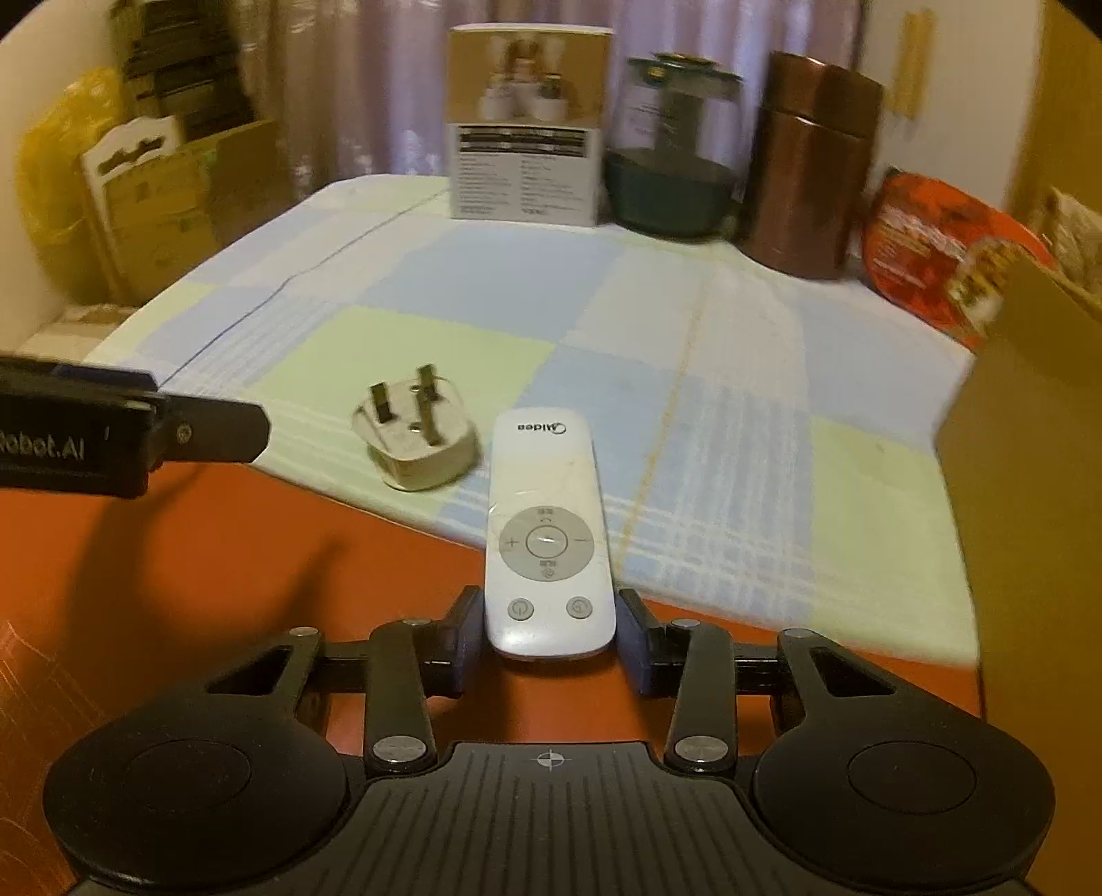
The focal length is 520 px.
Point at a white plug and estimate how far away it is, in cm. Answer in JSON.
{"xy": [415, 438], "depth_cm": 20.1}
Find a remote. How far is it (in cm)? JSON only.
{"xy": [547, 537], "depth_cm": 15.4}
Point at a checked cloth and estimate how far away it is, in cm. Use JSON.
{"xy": [688, 331], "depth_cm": 30.1}
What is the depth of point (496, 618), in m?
0.138
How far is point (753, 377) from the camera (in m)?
0.273
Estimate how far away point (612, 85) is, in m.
0.333
